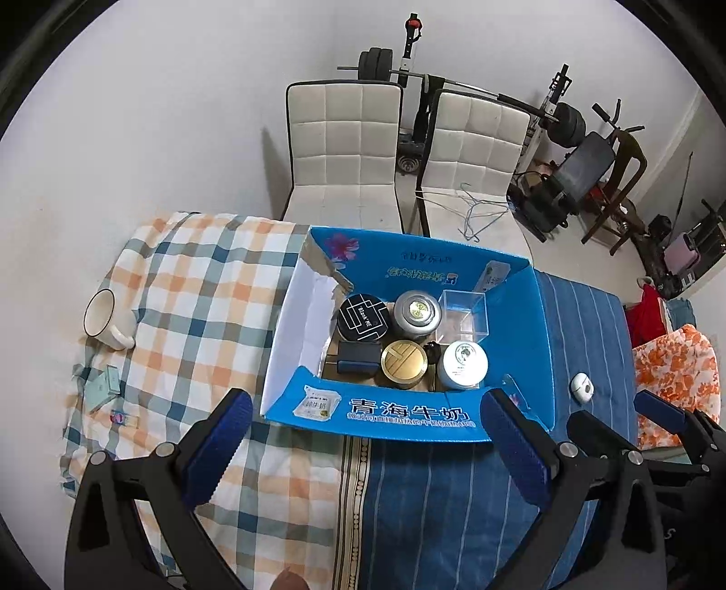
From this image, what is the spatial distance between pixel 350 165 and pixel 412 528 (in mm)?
1076

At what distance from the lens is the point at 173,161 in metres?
0.488

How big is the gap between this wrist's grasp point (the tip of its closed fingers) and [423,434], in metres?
0.170

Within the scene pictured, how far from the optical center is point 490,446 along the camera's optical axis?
348 millimetres

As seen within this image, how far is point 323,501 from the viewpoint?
1.000ft

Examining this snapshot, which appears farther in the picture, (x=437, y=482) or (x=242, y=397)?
(x=437, y=482)

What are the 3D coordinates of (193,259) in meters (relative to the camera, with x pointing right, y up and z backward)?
(-0.319, 0.093, -0.441)

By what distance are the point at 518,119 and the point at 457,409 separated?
1.033 metres

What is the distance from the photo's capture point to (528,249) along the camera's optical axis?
906 millimetres

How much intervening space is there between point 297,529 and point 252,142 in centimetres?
112.3

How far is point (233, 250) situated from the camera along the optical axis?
0.465 meters

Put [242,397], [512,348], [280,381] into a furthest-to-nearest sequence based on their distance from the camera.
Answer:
[512,348], [280,381], [242,397]

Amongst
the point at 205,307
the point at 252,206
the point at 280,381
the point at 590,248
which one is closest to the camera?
the point at 280,381

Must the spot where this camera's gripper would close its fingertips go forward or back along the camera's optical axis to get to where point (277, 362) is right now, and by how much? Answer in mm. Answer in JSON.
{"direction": "forward", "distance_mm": 167}

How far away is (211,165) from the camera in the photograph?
65.3cm

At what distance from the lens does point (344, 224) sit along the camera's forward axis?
91.4 cm

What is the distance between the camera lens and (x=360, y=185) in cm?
101.2

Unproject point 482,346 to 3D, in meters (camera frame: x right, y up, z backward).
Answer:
(0.182, -0.059, -0.406)

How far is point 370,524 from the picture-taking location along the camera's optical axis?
0.293m

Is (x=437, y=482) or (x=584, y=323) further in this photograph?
(x=584, y=323)

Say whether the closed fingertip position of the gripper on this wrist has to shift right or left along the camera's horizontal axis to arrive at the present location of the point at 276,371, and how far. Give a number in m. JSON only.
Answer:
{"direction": "left", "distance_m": 0.099}

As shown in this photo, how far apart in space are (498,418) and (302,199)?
1.025 meters

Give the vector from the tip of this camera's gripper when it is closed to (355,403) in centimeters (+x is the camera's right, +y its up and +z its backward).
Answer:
(-1.2, -7.7, -18.9)

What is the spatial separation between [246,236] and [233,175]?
1.634 feet

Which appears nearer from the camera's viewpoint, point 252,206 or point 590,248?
point 252,206

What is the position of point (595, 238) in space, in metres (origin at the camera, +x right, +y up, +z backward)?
(1.892, 0.580, -1.652)

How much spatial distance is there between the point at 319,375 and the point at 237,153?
826 mm
